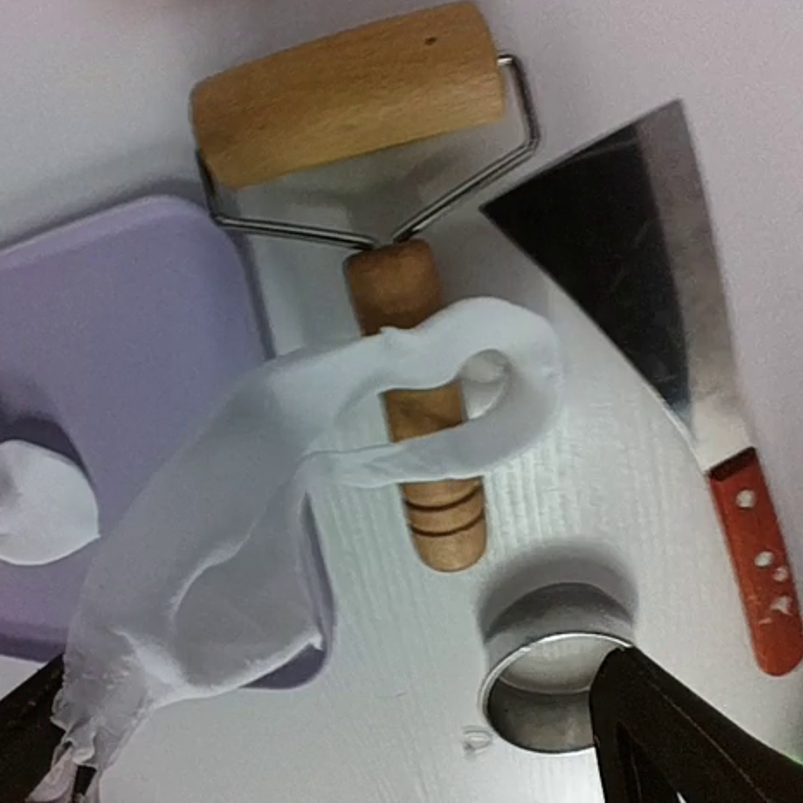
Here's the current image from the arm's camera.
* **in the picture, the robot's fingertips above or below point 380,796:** above
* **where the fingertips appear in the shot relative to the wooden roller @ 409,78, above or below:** below
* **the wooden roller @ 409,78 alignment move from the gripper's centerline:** 0.5 inches to the right and 3.9 inches up
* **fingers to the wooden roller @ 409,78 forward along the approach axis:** 4.5 inches
